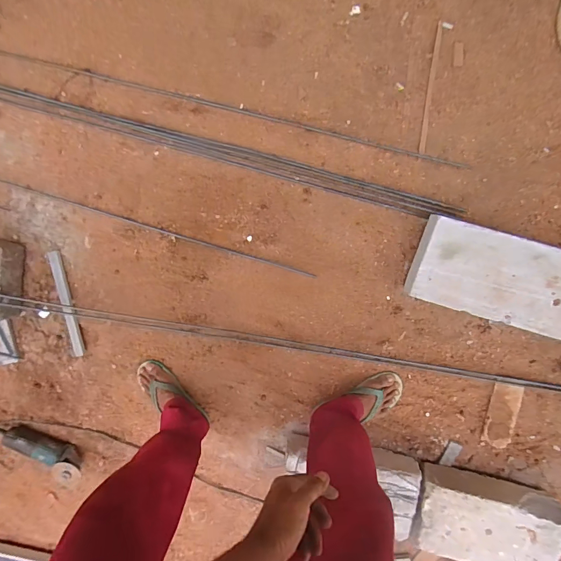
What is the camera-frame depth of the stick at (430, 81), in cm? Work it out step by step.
Edge pixels: (440, 20), (421, 154)
True span across the line of sight ~ 32.2 cm
Span in the image = sqrt((440 - 421)**2 + (154 - 20)**2) = 135 px
Focal length ~ 370 px
Depth = focal length * true span / span in the image = 370 * 32.2 / 135 = 88.3 cm
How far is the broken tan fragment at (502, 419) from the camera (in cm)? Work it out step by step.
Edge pixels: (509, 384), (493, 447)
True span across the line of sight ~ 17.3 cm
Span in the image = sqrt((509 - 493)**2 + (447 - 384)**2) = 65 px
Depth = focal length * true span / span in the image = 370 * 17.3 / 65 = 98.5 cm
